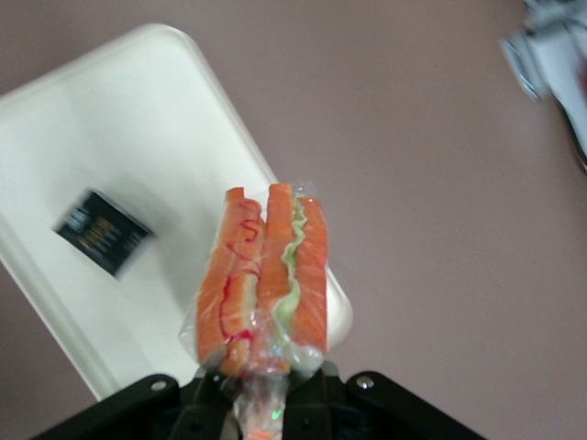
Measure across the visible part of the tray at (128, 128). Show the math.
Physical size ≈ 27.5 cm
Edge pixels: (18, 284), (255, 144)
Apparent size = √((255 − 18)² + (284 − 144)²) = 275 px
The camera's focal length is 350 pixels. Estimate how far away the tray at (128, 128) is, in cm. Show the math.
Distance = focal length × physical size / apparent size = 350 × 27.5 / 275 = 35.0 cm
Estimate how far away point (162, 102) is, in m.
0.367
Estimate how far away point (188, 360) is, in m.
0.370
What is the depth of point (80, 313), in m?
0.355
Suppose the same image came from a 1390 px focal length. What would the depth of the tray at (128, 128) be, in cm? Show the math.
Distance = focal length × physical size / apparent size = 1390 × 27.5 / 275 = 139.0 cm
